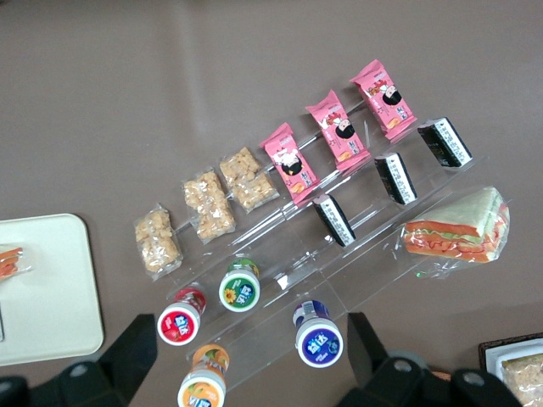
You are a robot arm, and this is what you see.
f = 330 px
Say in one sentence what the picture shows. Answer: The picture shows an assortment of packaged foods and small bottles arranged on a clear stepped display, seen from above with black gripper parts at the bottom edge.
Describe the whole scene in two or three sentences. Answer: A clear tiered rack on a brownish-grey surface holds packaged snacks, including pink packets, small dark packages with white labels, and clear packs of light brown food. Small white bottles with coloured lids and a wrapped sandwich are also on or near the rack. A white tray sits at the left, a dark-edged container is at the lower right, and black gripper parts show along the bottom.
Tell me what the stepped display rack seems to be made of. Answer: It seems to be made of clear plastic.
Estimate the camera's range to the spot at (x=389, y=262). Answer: 24.2 in
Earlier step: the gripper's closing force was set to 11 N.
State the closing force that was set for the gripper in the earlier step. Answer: 11 N
